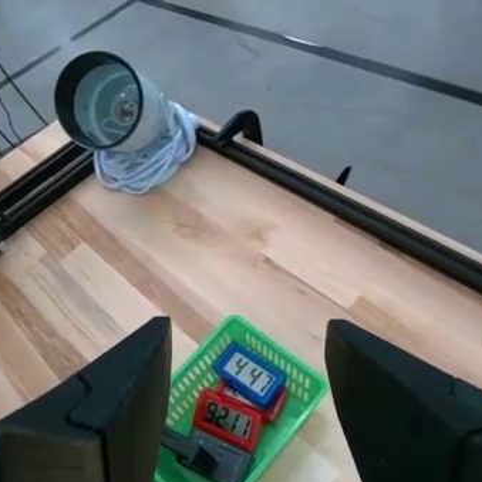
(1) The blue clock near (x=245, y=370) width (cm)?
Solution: 3.8 cm.
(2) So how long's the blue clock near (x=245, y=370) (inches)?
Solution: 2.6 in.
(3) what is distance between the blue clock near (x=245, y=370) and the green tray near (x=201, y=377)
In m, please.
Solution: 0.043 m.
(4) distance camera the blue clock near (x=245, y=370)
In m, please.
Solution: 0.434 m.
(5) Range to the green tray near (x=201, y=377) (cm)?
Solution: 44.0 cm.
